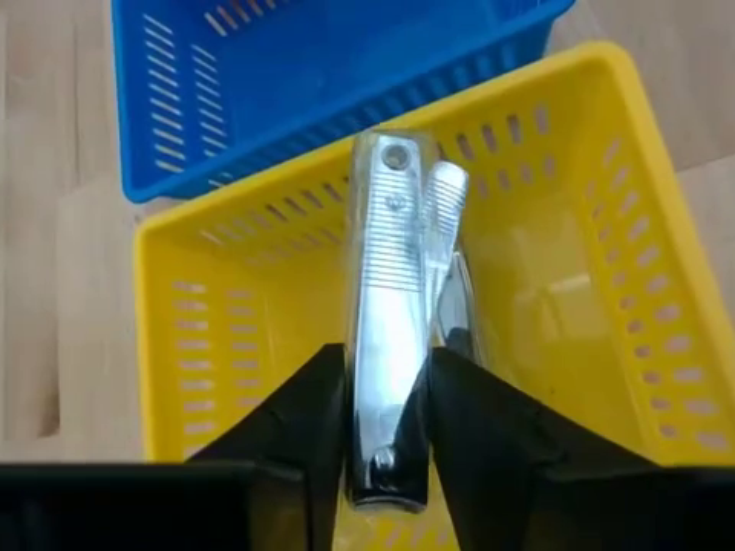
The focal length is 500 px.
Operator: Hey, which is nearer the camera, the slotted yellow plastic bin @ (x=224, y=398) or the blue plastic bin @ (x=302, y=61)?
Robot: The slotted yellow plastic bin
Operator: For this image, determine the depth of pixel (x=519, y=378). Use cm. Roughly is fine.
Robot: 16 cm
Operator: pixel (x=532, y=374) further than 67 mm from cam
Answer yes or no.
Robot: Yes
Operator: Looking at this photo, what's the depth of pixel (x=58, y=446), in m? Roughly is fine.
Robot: 0.23 m
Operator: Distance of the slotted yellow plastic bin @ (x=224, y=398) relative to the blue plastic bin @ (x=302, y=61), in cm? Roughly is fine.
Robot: 15 cm
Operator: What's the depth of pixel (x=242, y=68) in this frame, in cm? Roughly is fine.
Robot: 23 cm
